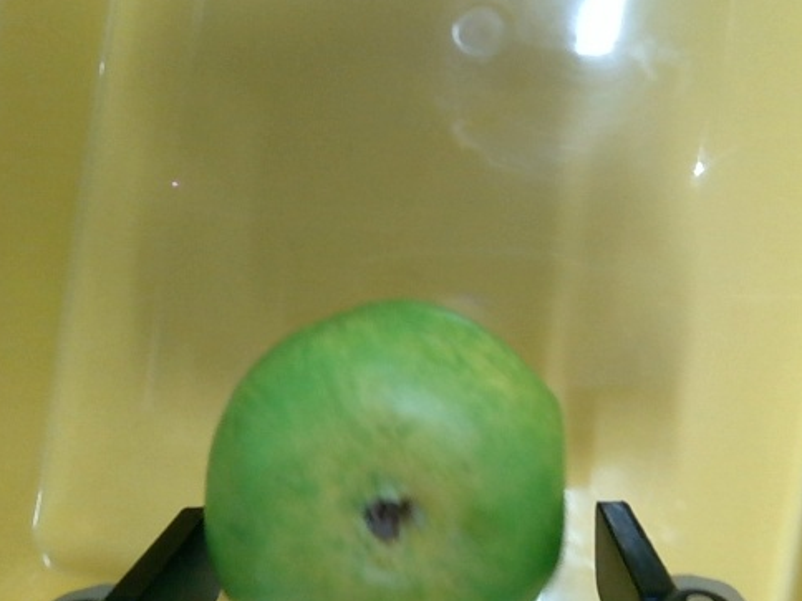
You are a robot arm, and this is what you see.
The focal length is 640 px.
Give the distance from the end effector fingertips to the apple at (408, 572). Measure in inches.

2.0

